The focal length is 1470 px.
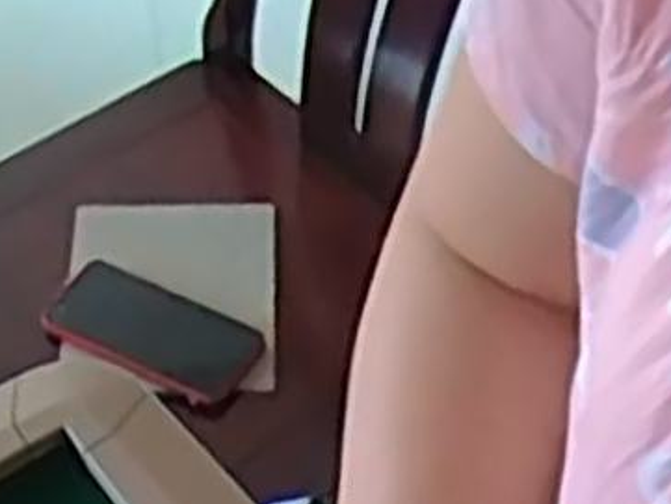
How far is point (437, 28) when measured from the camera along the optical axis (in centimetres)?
110.9

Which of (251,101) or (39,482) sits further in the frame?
(251,101)

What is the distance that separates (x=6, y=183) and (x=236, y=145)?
0.205 m

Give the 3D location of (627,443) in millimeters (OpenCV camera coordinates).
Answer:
(63, 41, 318)

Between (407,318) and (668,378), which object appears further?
(407,318)

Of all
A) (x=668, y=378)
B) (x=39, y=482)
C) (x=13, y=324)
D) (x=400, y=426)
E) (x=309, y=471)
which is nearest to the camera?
(x=668, y=378)

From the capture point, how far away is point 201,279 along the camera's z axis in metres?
1.169

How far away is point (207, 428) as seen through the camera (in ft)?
3.548

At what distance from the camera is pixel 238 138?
50.87 inches

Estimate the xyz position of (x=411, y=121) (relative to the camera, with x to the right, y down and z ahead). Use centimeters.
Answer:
(6.0, -10.2, 117.5)

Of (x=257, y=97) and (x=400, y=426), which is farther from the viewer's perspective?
(x=257, y=97)

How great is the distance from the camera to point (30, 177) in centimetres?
121.7

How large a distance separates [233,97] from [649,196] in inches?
39.12

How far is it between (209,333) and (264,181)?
202mm

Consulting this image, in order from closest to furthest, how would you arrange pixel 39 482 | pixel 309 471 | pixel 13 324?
pixel 39 482 → pixel 309 471 → pixel 13 324

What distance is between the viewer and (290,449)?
1061 millimetres

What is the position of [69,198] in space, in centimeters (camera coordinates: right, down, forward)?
(-22.3, -4.5, 122.6)

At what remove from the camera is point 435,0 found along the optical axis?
1.108 metres

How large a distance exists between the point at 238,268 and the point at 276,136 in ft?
0.580

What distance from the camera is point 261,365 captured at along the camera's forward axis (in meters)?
1.119

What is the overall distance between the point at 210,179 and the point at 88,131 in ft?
0.369

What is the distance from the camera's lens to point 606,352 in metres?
0.326

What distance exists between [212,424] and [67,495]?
0.415 metres
